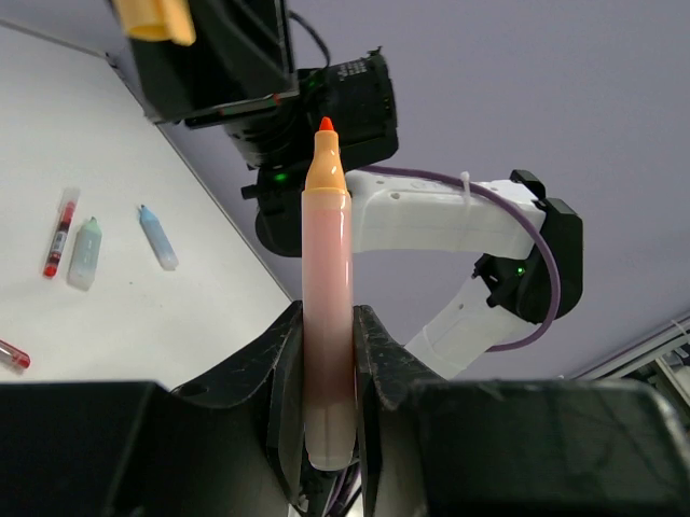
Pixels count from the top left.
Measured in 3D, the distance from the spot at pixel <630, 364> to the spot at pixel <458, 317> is 48 centimeters.
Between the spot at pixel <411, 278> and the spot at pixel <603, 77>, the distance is 45 centimeters.
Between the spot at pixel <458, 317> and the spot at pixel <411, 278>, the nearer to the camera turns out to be the spot at pixel <458, 317>.
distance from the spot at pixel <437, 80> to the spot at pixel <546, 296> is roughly 47 centimeters
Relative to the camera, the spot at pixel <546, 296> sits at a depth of 39 centimeters.
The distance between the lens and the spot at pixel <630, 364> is 72 centimeters.
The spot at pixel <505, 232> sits 36 centimeters from the camera.
